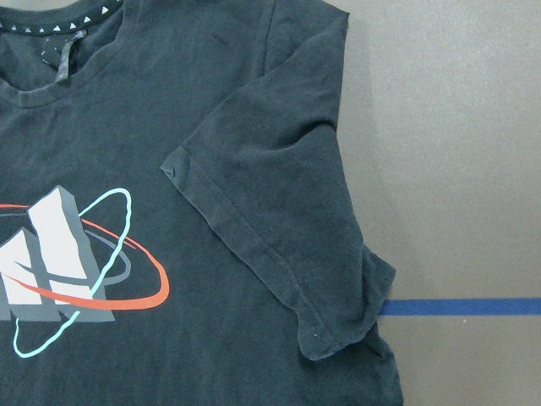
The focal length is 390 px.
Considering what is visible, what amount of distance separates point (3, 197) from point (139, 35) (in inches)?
7.60

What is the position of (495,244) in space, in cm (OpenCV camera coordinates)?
(13.7, 2.6, 23.8)

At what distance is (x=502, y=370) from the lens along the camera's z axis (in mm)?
226

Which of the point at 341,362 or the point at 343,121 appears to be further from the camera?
the point at 343,121

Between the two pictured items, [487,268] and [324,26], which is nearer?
[487,268]

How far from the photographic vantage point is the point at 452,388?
232 millimetres

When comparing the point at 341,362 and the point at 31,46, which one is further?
the point at 31,46

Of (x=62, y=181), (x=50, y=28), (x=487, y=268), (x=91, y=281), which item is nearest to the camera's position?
(x=487, y=268)

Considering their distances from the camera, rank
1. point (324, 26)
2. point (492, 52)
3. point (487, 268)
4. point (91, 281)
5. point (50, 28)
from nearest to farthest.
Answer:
1. point (487, 268)
2. point (492, 52)
3. point (324, 26)
4. point (91, 281)
5. point (50, 28)

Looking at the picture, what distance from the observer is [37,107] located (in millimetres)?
357

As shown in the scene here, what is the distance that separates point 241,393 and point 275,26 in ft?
0.880

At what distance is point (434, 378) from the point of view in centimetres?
23.5

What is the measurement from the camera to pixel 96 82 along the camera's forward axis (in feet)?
1.130

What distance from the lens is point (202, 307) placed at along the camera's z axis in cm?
28.2

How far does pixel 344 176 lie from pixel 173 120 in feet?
0.491

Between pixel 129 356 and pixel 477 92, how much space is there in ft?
1.011

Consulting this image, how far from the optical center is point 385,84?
0.901 ft

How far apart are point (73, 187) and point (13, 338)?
137 millimetres

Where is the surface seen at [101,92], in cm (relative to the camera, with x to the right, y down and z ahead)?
(-14.9, -9.6, 34.2)

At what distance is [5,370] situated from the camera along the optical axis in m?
0.325

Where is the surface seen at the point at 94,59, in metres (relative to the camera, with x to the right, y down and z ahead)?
(-0.156, -0.125, 0.343)

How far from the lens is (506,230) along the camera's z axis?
0.238m

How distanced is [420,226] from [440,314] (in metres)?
0.055
